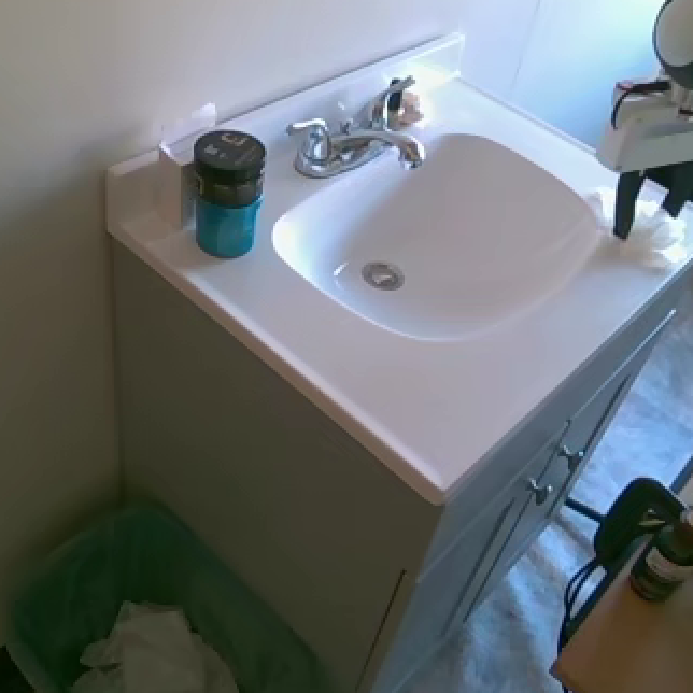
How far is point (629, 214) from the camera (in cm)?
97.8
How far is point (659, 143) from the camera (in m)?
0.926
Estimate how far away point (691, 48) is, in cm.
75.3
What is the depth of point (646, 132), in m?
0.911
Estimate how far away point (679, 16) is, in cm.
75.9
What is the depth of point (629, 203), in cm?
96.8
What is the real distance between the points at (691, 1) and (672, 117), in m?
0.185
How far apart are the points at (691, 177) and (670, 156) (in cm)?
6.9
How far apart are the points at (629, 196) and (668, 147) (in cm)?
6.8
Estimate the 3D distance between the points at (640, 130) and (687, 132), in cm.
7.6
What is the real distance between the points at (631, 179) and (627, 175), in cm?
0.7
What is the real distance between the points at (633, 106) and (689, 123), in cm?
8.7
